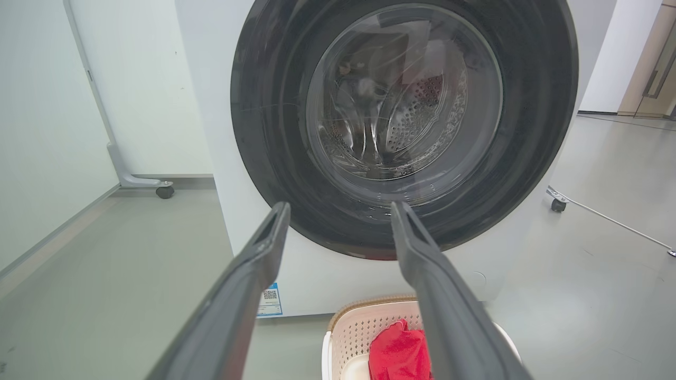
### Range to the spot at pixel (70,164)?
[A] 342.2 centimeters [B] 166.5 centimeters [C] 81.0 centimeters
C

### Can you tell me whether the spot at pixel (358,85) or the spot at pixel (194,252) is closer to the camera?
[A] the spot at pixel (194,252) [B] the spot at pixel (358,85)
B

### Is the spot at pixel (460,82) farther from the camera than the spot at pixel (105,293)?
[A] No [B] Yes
A

